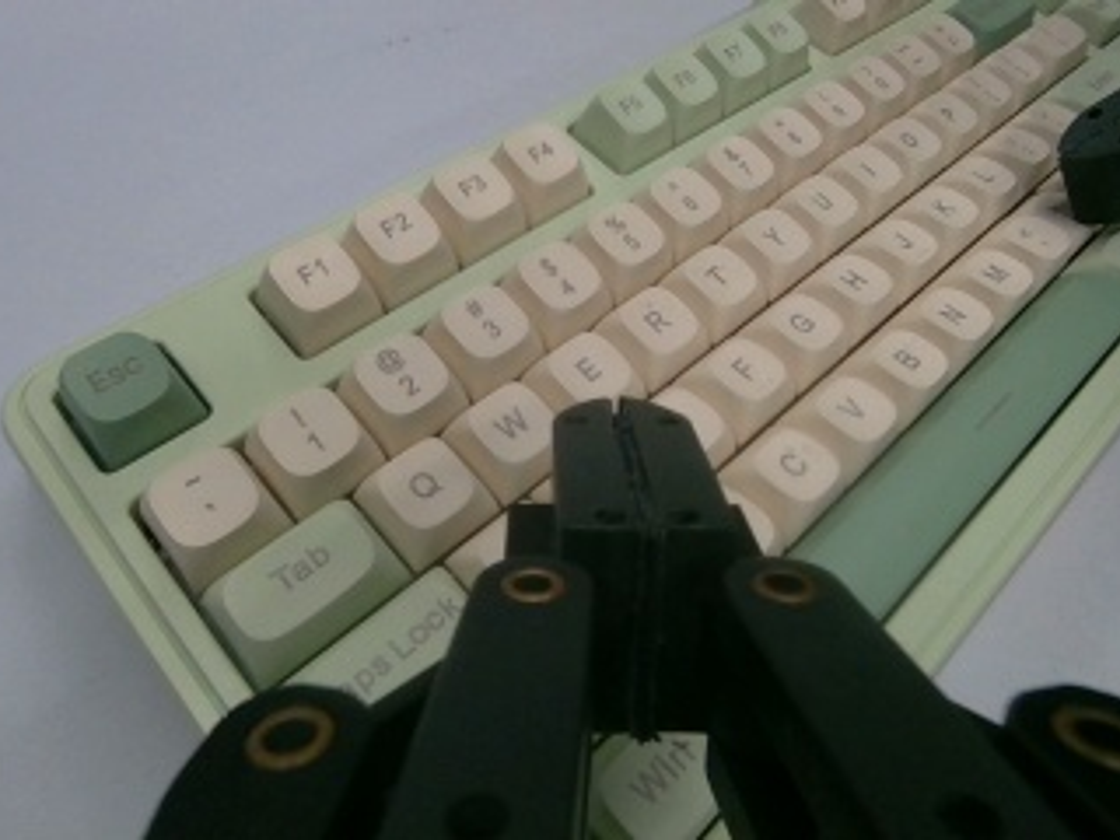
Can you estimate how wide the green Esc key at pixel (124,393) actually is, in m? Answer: 0.019 m
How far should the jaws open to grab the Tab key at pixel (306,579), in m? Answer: 0.017 m
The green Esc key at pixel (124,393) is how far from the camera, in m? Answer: 0.123 m
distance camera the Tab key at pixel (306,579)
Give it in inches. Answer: 4.5 in
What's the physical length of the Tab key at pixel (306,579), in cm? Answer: 2.6 cm
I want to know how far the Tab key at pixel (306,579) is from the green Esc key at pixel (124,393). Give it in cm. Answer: 4.4 cm
